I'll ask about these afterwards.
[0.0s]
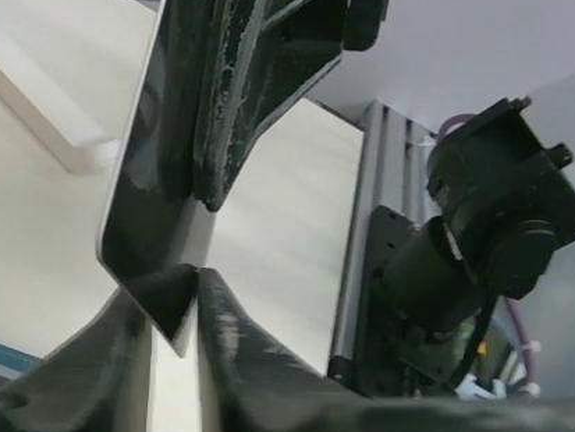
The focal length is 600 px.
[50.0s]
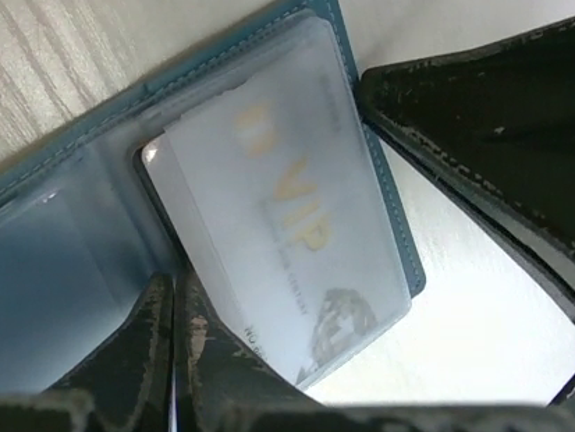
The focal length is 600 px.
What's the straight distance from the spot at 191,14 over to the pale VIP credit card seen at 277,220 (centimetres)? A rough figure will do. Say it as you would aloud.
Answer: Five centimetres
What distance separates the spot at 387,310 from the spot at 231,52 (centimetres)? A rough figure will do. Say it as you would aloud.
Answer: Nine centimetres
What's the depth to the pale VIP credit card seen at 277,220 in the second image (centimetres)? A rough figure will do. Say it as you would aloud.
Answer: Fifteen centimetres
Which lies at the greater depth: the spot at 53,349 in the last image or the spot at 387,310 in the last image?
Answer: The spot at 387,310 in the last image
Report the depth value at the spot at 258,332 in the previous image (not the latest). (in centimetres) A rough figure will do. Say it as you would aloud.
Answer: Ten centimetres
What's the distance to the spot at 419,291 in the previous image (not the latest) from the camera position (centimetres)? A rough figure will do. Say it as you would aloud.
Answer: Forty-one centimetres
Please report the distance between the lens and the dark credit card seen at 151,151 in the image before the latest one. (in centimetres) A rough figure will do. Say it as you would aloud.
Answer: Nine centimetres
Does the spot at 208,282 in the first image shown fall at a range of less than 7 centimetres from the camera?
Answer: No
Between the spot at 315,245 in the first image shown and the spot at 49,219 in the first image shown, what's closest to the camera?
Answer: The spot at 49,219 in the first image shown
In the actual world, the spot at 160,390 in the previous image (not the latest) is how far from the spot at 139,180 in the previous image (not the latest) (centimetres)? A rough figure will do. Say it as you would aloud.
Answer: Twenty-four centimetres
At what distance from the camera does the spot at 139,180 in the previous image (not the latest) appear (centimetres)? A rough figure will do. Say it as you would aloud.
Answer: Nine centimetres
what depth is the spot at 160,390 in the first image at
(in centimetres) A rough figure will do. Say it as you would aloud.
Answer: Thirty centimetres
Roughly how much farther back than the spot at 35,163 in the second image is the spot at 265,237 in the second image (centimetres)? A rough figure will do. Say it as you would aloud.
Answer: Three centimetres
